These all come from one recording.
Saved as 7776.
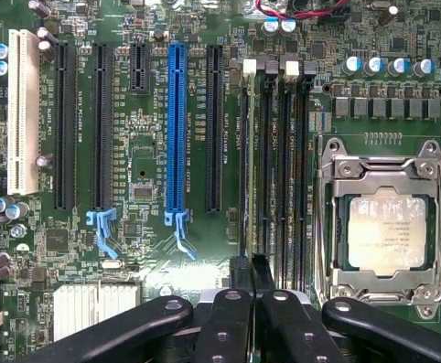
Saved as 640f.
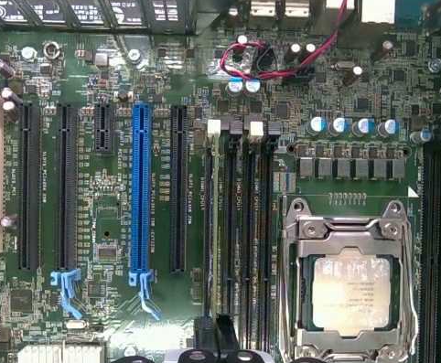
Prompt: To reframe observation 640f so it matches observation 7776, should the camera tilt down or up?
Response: down

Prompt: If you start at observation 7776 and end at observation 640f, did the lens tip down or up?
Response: up

